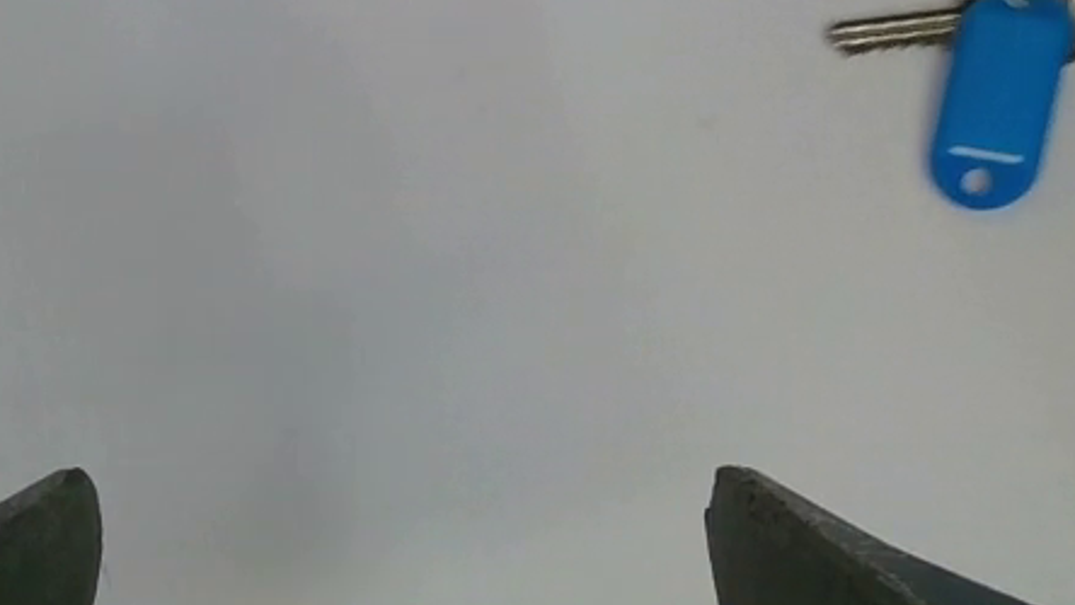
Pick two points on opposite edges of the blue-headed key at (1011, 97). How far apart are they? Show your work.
Physical size: about 2.3 cm
Edges: (947, 77), (1053, 110)
Apparent size = sqrt((1053 - 947)^2 + (110 - 77)^2) = 111 px
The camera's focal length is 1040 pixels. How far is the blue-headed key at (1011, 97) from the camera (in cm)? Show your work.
Depth = focal length * physical size / apparent size = 1040 * 2.3 / 111 = 21.5 cm
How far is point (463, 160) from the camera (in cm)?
24.6
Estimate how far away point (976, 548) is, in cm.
22.0
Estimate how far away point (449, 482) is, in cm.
24.0
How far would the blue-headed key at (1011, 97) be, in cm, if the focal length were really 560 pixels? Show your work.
Depth = focal length * physical size / apparent size = 560 * 2.3 / 111 = 11.6 cm
